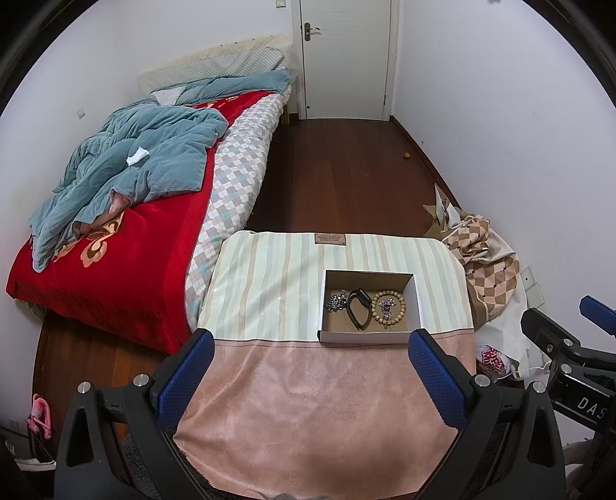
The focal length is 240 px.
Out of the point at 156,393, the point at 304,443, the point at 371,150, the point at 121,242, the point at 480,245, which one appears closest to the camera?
the point at 156,393

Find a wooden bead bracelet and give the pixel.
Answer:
[388, 303]

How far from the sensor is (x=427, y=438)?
0.965 ft

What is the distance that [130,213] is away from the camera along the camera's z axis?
58.2 cm

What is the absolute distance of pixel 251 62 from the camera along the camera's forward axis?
4.644 ft

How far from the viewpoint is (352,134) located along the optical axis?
1829 millimetres

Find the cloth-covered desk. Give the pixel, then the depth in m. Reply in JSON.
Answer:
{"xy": [269, 269], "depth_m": 0.513}

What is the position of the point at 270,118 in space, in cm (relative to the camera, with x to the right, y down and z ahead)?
(-20.8, -75.4, 107.0)

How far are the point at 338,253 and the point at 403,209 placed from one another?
91.6 centimetres

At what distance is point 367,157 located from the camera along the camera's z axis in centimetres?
159.2

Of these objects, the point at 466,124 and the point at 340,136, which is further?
the point at 340,136

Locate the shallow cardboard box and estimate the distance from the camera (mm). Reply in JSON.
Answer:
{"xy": [366, 337], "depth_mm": 377}

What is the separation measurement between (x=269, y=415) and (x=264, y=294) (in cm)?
23.9

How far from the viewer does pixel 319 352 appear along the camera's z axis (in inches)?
16.12

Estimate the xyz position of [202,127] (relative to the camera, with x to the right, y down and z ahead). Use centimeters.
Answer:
(-40.5, -50.5, 72.4)

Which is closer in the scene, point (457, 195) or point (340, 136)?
point (457, 195)

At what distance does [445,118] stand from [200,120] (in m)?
1.391

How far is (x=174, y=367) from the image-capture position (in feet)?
0.249

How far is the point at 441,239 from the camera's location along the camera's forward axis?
0.853 meters

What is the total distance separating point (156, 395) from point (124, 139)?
3.850 feet

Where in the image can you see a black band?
(359, 307)
